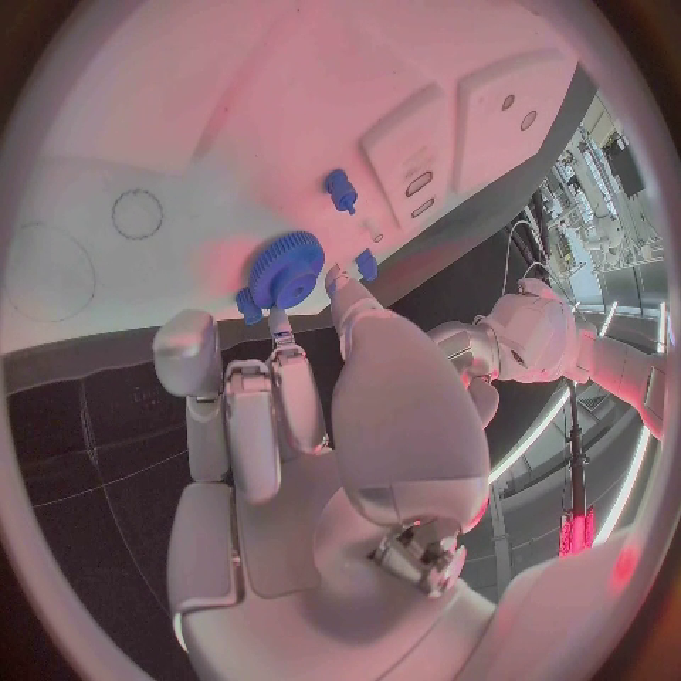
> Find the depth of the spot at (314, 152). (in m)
0.075
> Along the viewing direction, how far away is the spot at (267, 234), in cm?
10.9
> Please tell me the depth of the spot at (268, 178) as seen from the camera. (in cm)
7.6
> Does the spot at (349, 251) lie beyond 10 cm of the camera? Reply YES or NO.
YES.
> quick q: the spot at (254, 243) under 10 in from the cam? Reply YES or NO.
YES.
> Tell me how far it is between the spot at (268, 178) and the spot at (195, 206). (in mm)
36
